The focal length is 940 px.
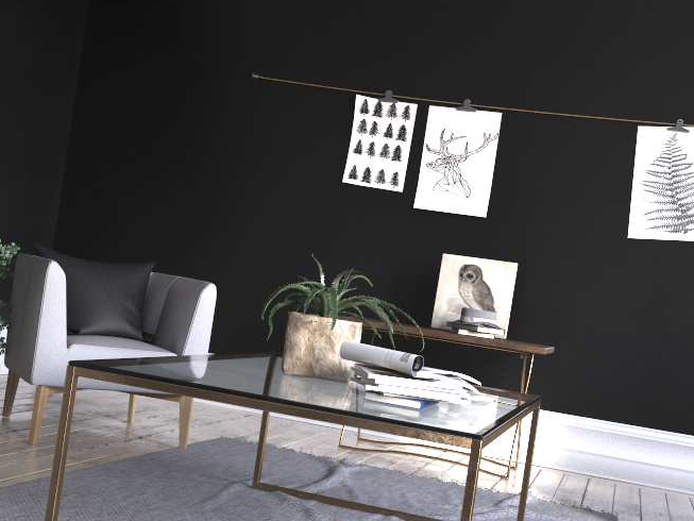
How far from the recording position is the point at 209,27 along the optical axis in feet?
20.9

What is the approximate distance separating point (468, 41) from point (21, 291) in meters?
3.04

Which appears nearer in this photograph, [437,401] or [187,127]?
[437,401]

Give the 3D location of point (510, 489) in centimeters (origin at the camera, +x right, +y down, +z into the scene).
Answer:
(81, 113, 459)

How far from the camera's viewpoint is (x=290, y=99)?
6153 millimetres

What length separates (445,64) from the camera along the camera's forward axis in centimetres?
587

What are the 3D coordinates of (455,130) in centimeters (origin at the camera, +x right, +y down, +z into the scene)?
(67, -80, 581)

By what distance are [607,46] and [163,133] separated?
292 centimetres

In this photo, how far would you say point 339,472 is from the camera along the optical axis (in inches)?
168

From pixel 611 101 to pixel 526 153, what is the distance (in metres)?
0.58

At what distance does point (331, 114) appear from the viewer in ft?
19.9

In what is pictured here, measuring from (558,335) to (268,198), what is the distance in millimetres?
2047

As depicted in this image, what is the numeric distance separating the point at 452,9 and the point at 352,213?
1403mm

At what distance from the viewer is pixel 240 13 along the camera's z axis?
20.7ft

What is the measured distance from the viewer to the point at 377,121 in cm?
596

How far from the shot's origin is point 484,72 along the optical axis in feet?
19.0

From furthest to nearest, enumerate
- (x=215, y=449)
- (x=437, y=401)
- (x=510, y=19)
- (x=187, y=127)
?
(x=187, y=127) > (x=510, y=19) > (x=215, y=449) > (x=437, y=401)

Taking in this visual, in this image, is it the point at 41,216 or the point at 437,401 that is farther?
the point at 41,216

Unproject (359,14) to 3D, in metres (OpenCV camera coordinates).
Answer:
(0.08, -1.56, 6.06)

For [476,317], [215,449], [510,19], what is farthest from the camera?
[510,19]

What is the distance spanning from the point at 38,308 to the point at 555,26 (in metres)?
3.44

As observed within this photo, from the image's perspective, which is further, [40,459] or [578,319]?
[578,319]

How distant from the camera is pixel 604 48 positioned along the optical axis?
5.59m
